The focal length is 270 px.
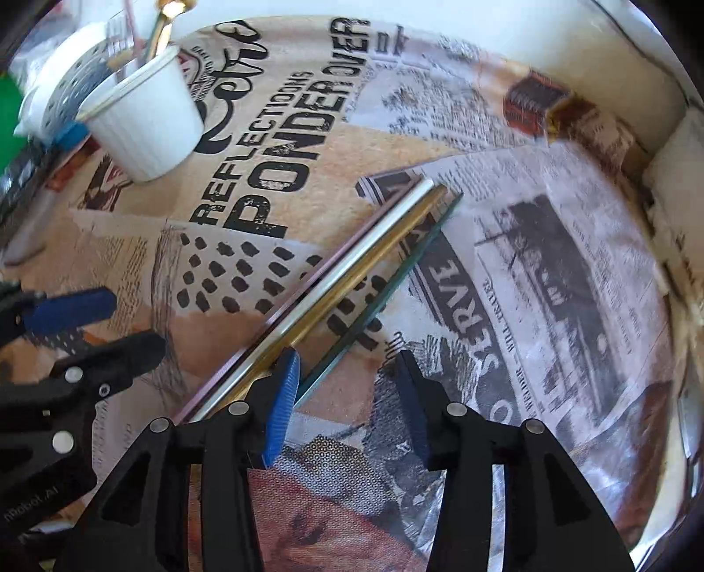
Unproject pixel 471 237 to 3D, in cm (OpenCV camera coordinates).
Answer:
(7.6, -3.2, 14.8)

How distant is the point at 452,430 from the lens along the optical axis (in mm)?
69

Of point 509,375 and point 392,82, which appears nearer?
point 509,375

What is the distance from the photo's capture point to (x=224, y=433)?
0.066 m

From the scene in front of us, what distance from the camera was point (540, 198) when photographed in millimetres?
163

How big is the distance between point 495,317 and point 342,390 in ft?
0.294

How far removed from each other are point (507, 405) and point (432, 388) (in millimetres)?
67

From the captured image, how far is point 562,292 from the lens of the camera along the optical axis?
0.136 metres

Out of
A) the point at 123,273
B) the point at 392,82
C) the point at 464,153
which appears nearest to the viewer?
the point at 123,273

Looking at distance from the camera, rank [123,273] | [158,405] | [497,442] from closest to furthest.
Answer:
1. [497,442]
2. [158,405]
3. [123,273]

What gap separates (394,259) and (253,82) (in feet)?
0.831

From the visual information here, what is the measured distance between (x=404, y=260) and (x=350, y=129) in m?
0.118

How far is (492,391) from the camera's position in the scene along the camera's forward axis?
119 mm

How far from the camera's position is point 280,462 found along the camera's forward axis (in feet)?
0.357

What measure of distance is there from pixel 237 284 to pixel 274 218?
45mm

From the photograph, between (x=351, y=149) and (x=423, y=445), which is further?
(x=351, y=149)

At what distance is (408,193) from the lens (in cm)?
15.4

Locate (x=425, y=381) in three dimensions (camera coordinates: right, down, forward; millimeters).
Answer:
(30, 34, 94)

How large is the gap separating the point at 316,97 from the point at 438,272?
7.51 inches

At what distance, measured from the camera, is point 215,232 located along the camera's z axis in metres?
0.151

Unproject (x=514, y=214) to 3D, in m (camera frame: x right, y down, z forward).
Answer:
(0.117, -0.053, 0.156)

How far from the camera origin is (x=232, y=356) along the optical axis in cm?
12.6

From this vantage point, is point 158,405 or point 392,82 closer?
point 158,405
